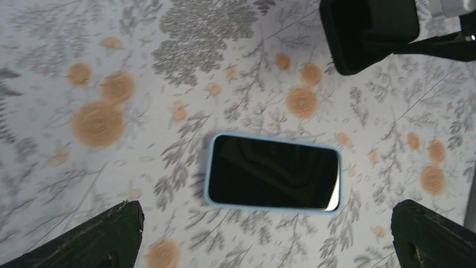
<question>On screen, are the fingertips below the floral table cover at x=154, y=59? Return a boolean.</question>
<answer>true</answer>
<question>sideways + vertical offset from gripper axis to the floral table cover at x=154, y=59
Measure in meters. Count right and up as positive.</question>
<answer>(-0.121, 0.010)</answer>
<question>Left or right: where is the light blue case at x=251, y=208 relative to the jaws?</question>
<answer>left</answer>
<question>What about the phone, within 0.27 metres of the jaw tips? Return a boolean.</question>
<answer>true</answer>
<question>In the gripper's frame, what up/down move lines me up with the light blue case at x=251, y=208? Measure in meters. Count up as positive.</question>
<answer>-0.122</answer>
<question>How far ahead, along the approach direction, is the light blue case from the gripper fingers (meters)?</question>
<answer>0.133</answer>
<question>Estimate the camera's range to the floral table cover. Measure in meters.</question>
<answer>0.287</answer>
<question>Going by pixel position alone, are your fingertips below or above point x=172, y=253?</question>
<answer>above</answer>
